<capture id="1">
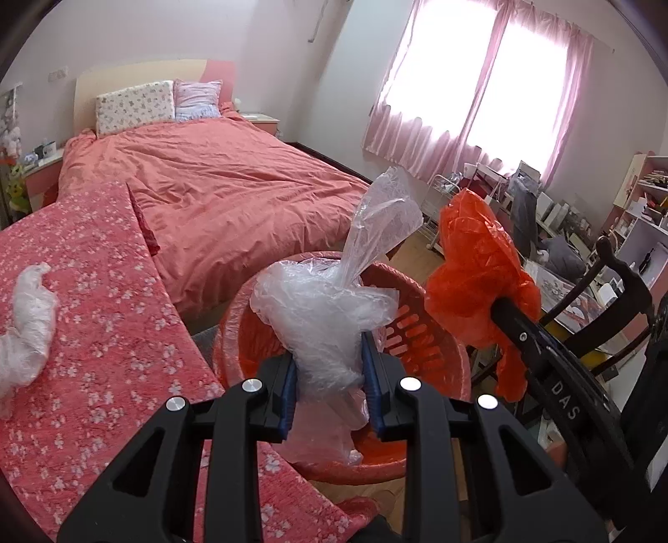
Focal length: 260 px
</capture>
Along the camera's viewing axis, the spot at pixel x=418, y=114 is 79.6 inches out.
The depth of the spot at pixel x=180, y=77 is 55.4 inches.
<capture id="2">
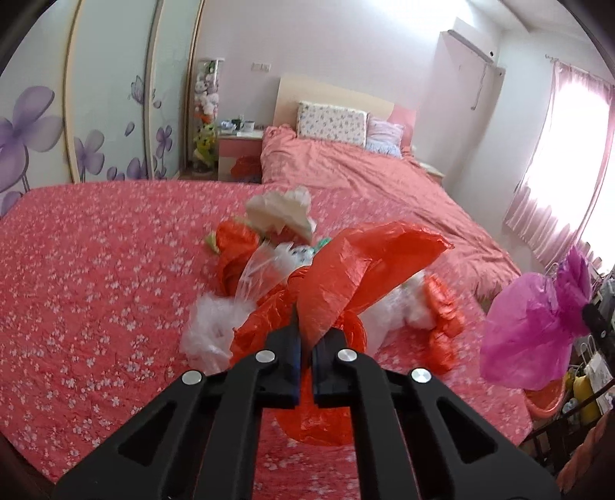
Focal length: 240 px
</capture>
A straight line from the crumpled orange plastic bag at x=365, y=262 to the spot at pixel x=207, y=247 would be 10.6 inches long.
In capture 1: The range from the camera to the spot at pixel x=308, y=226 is 33.0 inches.
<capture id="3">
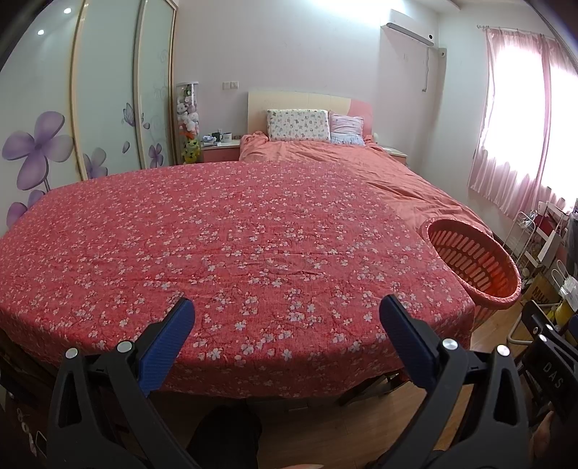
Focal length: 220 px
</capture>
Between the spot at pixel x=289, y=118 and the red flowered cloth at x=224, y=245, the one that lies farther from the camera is the spot at pixel x=289, y=118.
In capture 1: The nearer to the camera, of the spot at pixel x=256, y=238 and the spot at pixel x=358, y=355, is the spot at pixel x=358, y=355.
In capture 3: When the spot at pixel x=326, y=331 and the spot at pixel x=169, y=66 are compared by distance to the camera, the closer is the spot at pixel x=326, y=331.
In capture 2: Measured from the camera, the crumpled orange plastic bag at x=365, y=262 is 4.6 inches away.
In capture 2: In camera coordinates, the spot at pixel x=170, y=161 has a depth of 70.6 inches.
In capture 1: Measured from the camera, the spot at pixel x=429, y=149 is 80.9 inches away.
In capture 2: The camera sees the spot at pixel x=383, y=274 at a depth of 5.1 inches.
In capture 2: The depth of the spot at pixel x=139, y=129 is 44.8 inches.
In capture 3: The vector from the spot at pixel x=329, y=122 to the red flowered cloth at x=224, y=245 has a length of 96.2 inches.
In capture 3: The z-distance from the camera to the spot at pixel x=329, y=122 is 90.2 inches.
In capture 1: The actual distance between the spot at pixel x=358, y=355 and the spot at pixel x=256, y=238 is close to 25.9 inches.
